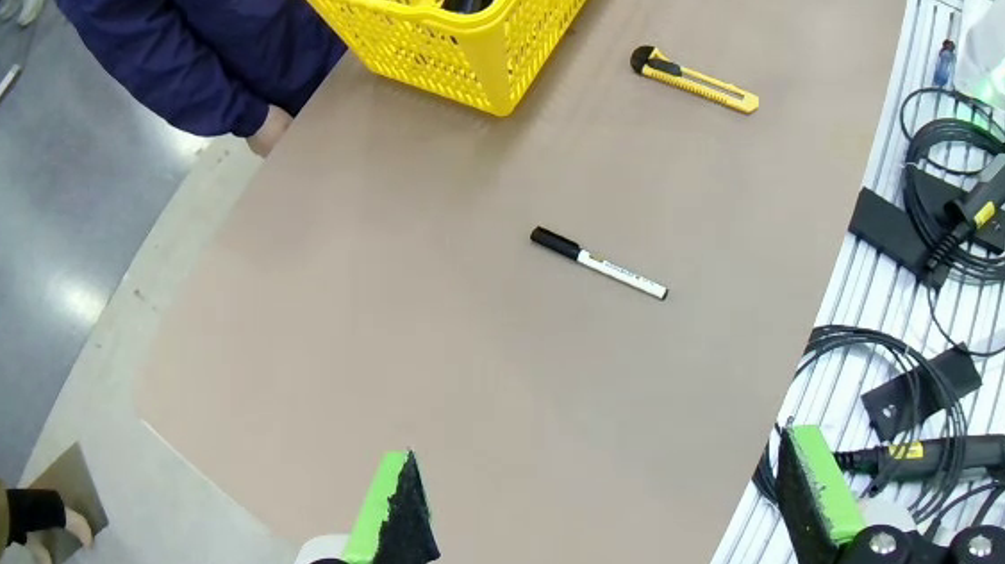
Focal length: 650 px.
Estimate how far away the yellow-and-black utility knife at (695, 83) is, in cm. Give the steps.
True size: about 14.1 cm
Endpoints: (632, 54), (752, 110)
Size in the image = sqrt((752 - 632)^2 + (110 - 54)^2) = 132 px
Depth = focal length * true size / size in the image = 650 * 14.1 / 132 = 69.4 cm
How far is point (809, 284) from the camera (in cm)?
56.6
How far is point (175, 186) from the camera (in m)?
1.780
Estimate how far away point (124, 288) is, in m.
1.643
